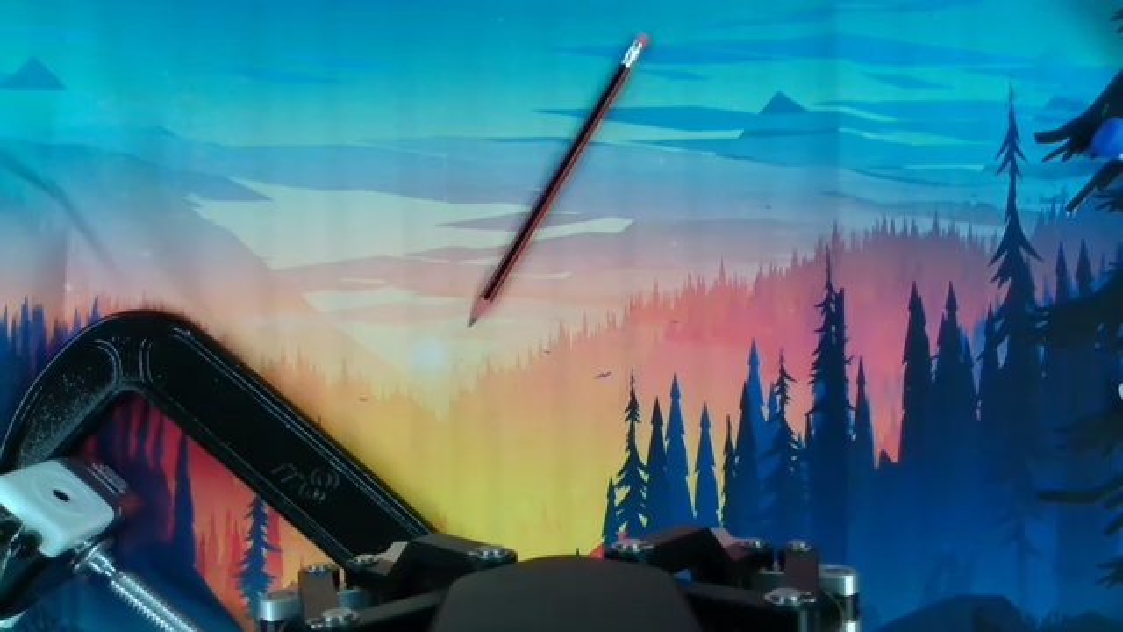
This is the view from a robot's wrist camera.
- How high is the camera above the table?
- Roughly 44.5cm.
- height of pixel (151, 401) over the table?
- Roughly 1.5cm.
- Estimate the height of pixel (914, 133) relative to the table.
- Roughly 0.0cm.
